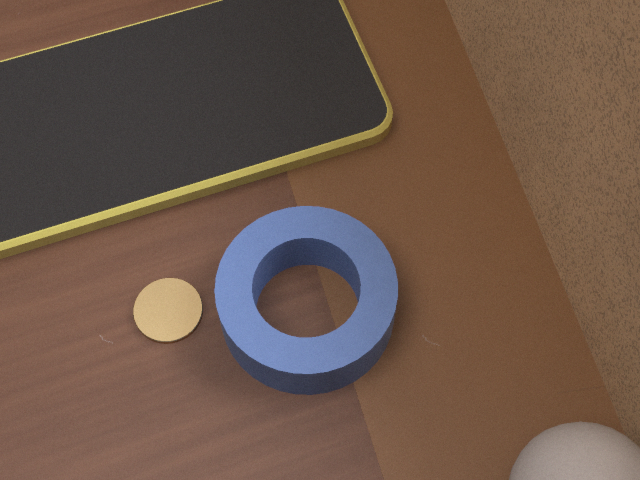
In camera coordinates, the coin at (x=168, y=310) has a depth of 12.3 in.
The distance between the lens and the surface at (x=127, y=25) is 14.0 in.
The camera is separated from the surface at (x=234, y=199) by 13.1 in.
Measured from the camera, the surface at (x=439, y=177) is 13.2 in away.
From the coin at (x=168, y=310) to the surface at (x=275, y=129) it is 2.8 in.
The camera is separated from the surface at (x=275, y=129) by 13.2 in.
